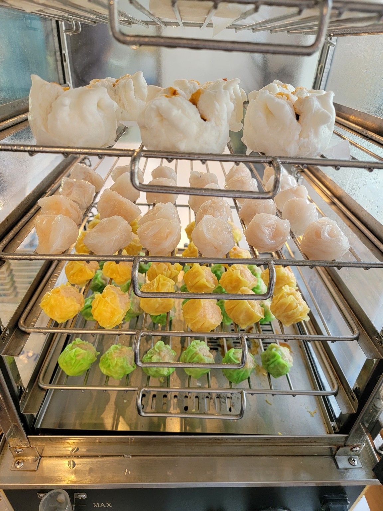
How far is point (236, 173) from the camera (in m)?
0.395
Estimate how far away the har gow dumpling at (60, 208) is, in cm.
29.7
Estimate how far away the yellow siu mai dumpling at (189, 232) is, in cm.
44.1
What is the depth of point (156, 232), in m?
0.275
